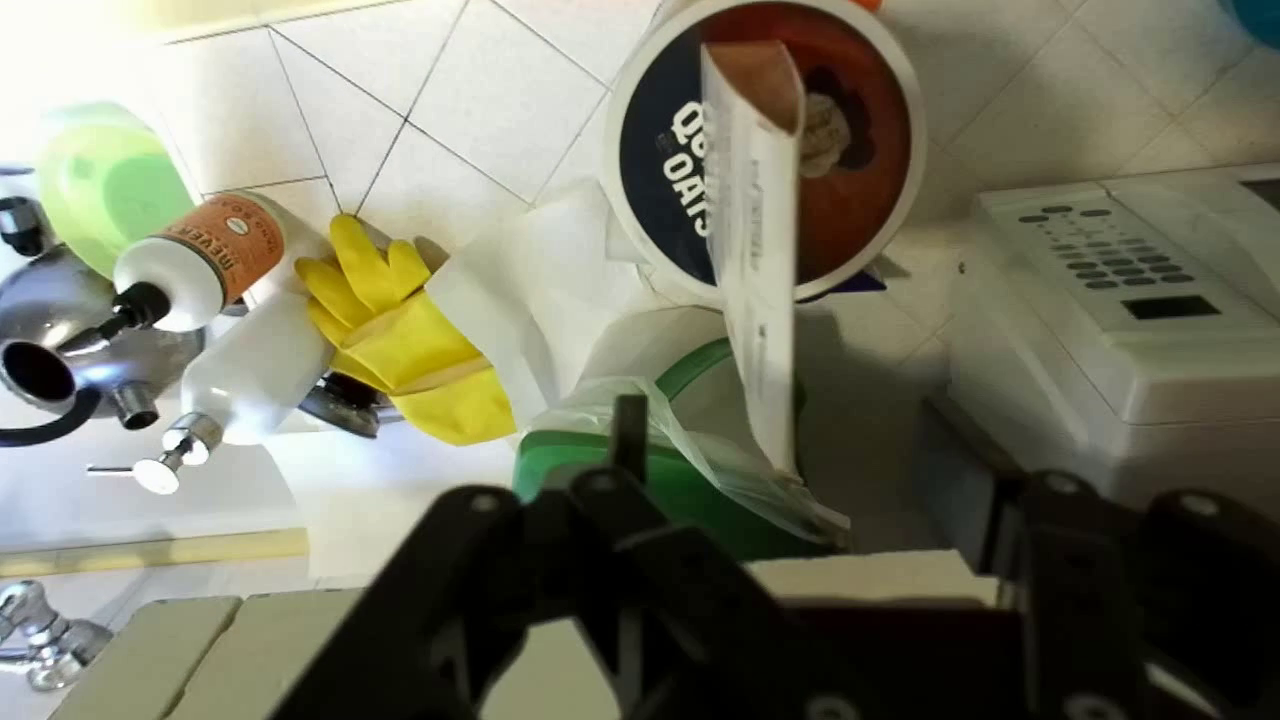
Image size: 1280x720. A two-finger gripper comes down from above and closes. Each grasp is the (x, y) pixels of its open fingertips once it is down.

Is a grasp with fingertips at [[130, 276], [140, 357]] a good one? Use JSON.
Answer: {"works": true}

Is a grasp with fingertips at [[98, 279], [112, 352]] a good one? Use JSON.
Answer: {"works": true}

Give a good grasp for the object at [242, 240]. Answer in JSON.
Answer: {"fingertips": [[104, 286], [160, 338]]}

